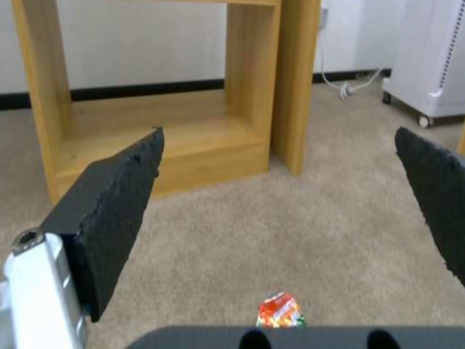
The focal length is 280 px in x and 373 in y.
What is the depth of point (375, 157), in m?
1.082
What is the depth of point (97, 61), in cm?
120.7
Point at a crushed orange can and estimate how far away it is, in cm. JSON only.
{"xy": [280, 311], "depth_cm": 50.8}
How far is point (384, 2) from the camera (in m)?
1.751
